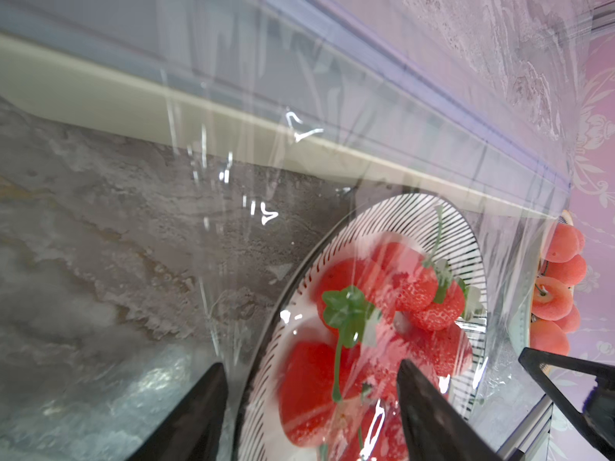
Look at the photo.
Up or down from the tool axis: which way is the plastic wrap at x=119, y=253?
Up.
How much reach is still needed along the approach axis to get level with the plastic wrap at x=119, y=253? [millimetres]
Approximately 20 mm.
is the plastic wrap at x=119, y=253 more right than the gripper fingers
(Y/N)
N
